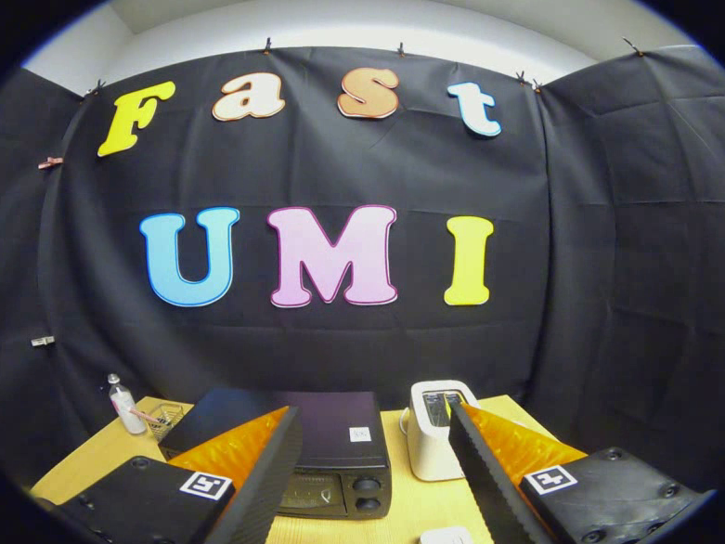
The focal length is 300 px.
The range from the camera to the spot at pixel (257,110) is 76.0 cm.
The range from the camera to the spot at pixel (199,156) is 74.1 cm.
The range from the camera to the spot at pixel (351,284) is 83.8 cm.
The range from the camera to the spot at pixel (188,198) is 74.6 cm.
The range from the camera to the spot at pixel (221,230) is 77.5 cm.
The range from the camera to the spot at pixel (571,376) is 81.8 cm.
